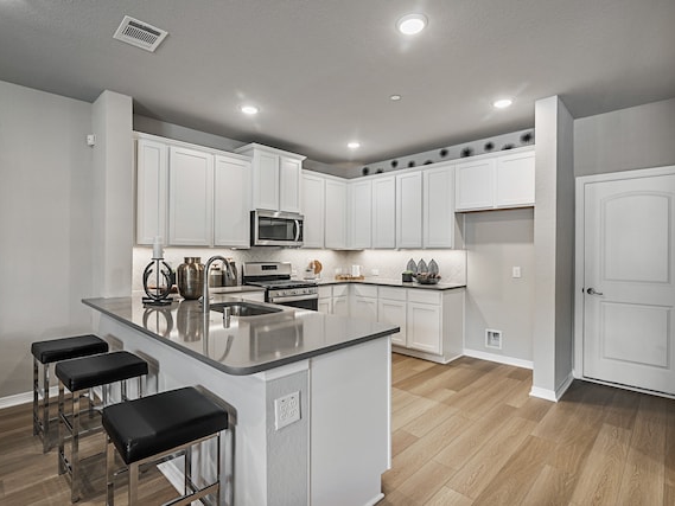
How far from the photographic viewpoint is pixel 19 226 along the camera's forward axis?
10.1ft

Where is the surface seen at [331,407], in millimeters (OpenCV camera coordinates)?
(-28, 714, 1719)

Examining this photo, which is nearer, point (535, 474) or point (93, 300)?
point (535, 474)

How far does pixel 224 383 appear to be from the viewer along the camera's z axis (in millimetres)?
1687

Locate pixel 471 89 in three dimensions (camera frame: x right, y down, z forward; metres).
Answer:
(1.13, -1.39, 3.17)

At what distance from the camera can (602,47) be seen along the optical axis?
2.54 meters

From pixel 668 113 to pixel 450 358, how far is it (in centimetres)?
320

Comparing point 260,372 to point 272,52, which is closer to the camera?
point 260,372

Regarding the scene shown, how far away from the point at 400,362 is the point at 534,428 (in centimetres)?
184

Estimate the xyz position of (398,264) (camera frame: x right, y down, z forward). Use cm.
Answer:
(89, 17, 548)

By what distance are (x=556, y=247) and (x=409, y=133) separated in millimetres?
2002

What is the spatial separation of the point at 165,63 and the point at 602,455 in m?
4.06

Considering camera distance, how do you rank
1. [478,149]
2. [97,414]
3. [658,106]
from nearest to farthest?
[97,414], [658,106], [478,149]

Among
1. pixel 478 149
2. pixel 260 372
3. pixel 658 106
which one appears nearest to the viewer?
pixel 260 372

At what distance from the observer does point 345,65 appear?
9.04 feet

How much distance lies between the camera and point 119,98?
3.20 metres

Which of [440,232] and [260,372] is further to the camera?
[440,232]

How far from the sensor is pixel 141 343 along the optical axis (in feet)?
8.15

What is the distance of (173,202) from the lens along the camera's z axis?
3.73 m

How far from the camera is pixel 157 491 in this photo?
206 centimetres

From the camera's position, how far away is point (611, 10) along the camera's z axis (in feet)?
7.04

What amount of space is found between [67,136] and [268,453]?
11.2 ft

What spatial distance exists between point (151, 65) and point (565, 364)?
4.50 m
